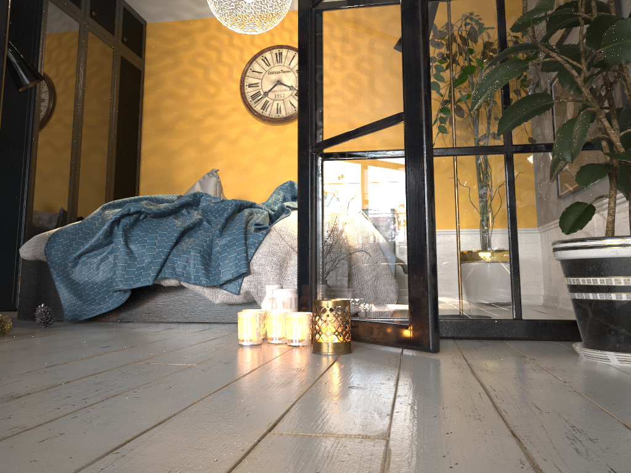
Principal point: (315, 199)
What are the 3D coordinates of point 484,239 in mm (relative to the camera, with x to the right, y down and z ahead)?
(568, 135, 1837)

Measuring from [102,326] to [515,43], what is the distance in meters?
1.97

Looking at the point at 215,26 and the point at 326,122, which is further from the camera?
the point at 215,26

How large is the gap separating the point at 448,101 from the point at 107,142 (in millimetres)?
3343

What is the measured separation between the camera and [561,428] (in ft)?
2.38

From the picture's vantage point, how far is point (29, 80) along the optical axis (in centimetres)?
280

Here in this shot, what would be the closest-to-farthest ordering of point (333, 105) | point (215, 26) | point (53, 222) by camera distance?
point (333, 105) → point (53, 222) → point (215, 26)

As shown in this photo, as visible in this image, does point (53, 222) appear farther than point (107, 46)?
No

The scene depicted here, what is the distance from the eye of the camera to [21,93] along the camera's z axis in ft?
12.0

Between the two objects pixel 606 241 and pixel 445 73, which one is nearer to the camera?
pixel 606 241

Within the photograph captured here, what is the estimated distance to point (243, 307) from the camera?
2456 mm

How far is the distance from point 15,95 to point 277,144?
2.05 meters

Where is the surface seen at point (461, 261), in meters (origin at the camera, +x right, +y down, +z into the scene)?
(0.49, 0.21, 1.84)

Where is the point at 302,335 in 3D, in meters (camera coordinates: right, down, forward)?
(-0.04, 0.40, 1.59)

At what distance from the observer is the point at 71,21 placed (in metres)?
4.04

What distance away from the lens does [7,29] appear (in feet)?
7.53

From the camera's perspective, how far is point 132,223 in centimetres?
256

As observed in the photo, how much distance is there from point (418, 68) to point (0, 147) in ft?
10.4

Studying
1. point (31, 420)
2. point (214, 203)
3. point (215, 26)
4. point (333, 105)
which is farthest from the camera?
point (215, 26)

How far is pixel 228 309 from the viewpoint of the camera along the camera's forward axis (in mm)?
2467

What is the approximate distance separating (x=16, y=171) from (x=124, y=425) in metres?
3.33

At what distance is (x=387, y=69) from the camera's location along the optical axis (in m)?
1.64

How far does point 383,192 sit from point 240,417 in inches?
37.0
